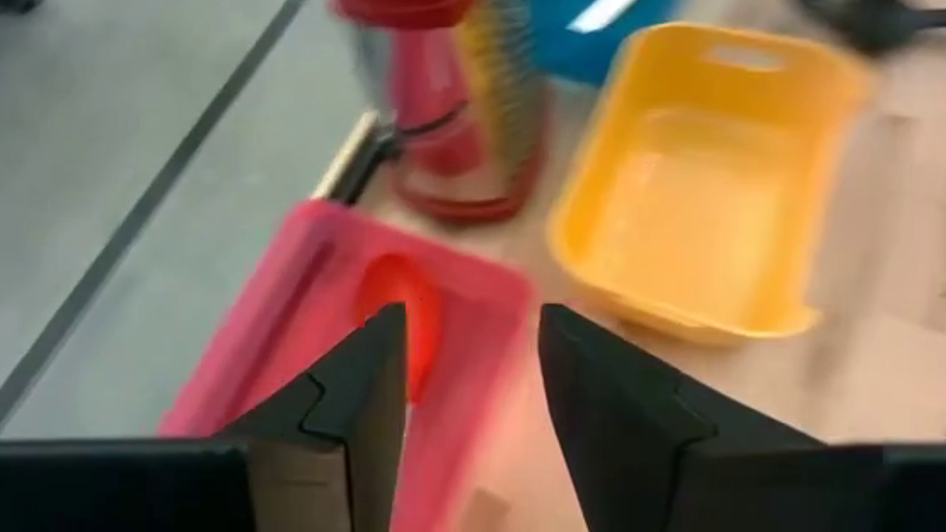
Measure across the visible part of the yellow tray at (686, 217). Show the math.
True size ≈ 15.1 cm
Opposite edges: (580, 151), (823, 207)
Size in pixels = √((823 − 580)² + (207 − 151)²) = 249 px
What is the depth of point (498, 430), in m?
0.365
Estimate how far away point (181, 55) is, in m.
1.946
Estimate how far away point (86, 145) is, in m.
1.865
